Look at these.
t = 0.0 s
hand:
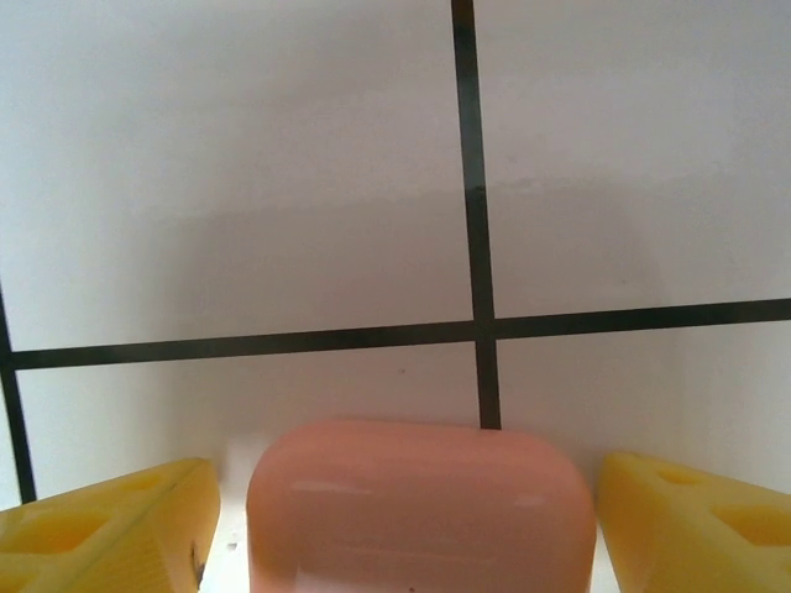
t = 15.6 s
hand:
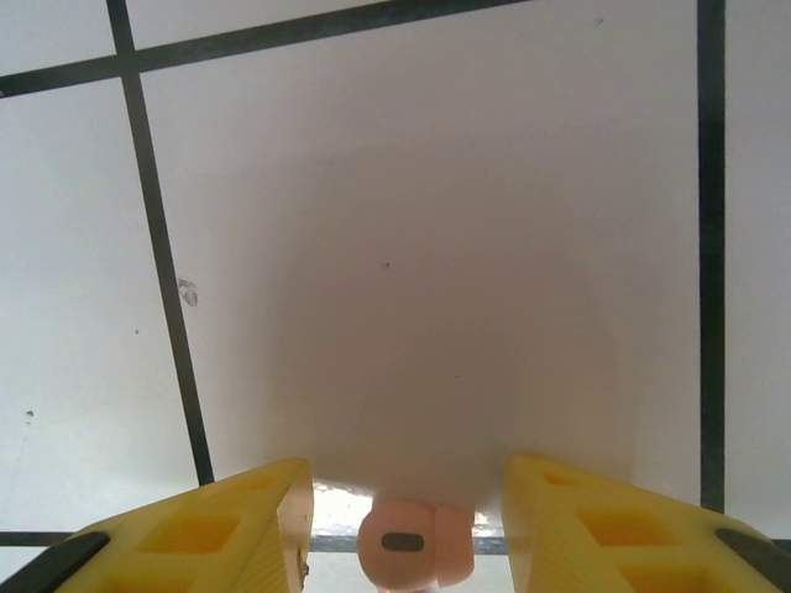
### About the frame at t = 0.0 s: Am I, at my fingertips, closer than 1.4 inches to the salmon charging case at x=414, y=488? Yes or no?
yes

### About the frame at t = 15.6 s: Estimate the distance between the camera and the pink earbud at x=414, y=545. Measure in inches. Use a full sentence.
Measured from the camera, the pink earbud at x=414, y=545 is 3.4 inches away.

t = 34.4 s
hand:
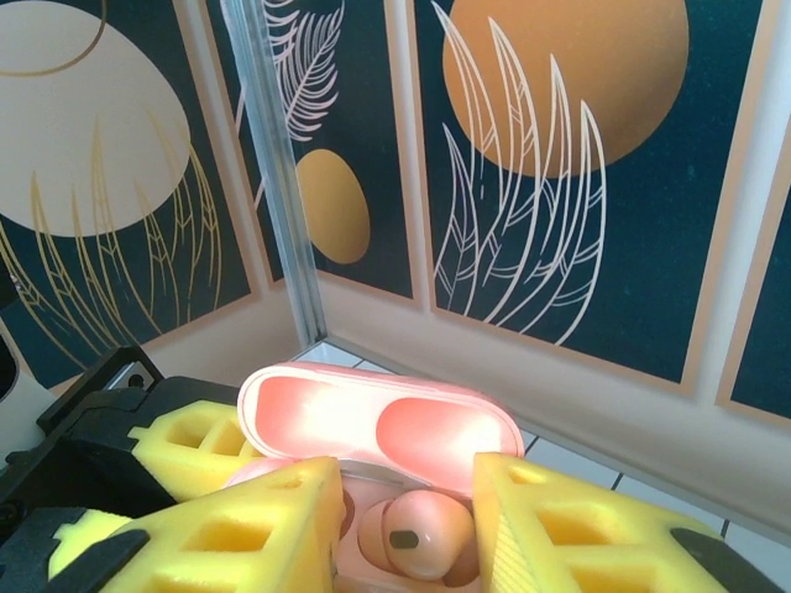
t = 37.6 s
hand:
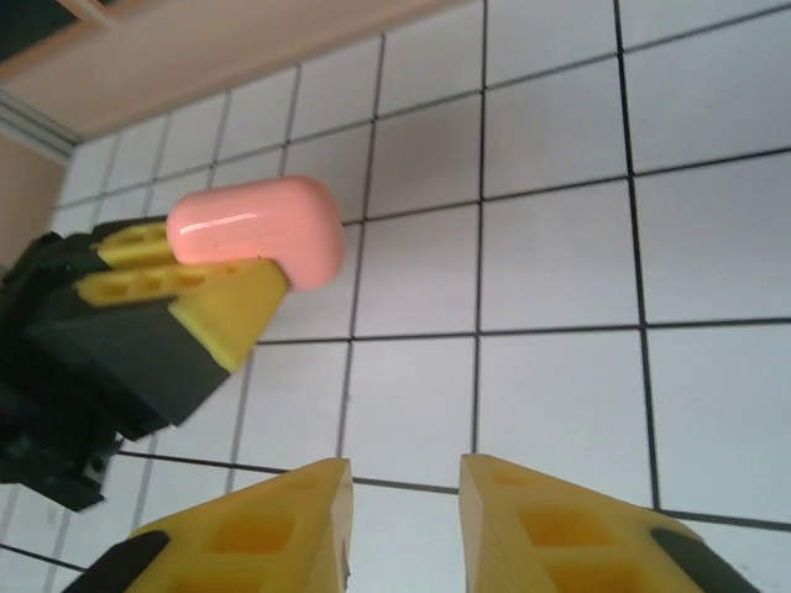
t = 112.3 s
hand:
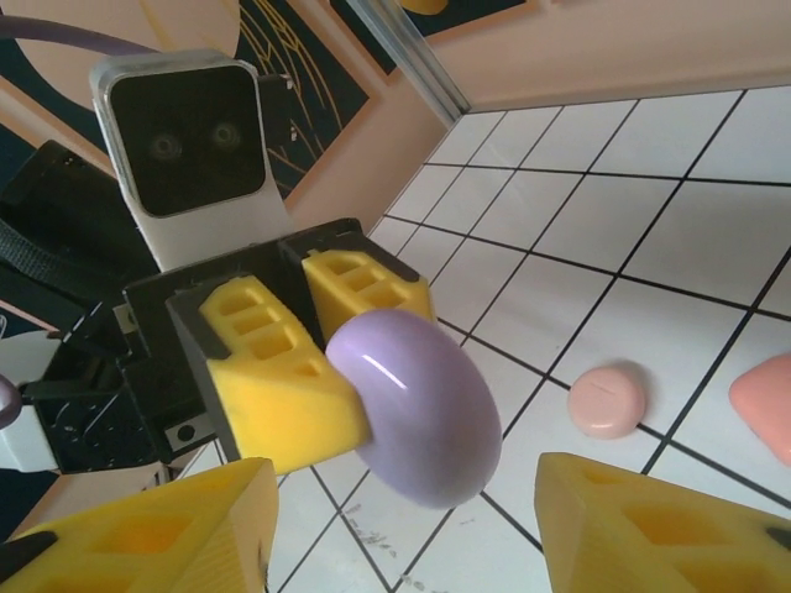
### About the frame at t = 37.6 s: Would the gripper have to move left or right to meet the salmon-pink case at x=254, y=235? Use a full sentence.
The lateral correction needed for the salmon-pink case at x=254, y=235 is to the left.

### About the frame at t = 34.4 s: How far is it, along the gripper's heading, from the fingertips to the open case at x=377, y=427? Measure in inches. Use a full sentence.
The remaining forward travel before the fingers are even with the open case at x=377, y=427 is 0.4 inches.

